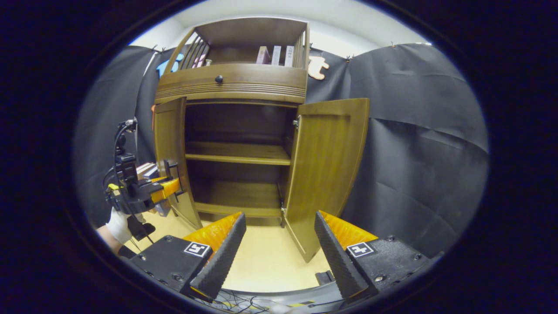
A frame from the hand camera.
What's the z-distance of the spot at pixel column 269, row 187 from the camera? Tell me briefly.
Approximately 84.7 cm.

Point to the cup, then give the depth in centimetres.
I don't see the cup anywhere in the frame.

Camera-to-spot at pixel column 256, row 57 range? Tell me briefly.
The depth is 63.4 cm.

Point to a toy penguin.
I can't find the toy penguin in this picture.

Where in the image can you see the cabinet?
column 231, row 83

